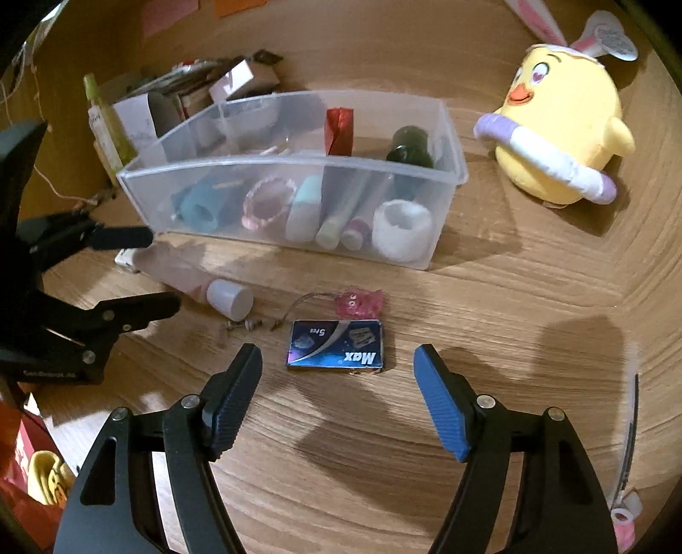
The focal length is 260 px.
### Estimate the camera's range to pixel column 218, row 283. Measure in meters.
Pixel column 218, row 283 sits about 0.148m away.

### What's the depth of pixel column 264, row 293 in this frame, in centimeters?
It's 16.5cm away.

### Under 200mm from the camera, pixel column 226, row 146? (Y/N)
N

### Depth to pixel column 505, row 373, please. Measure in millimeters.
Roughly 120mm.

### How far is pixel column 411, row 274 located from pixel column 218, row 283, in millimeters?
About 121mm, straight-line.

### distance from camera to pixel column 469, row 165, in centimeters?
24.9cm from the camera.

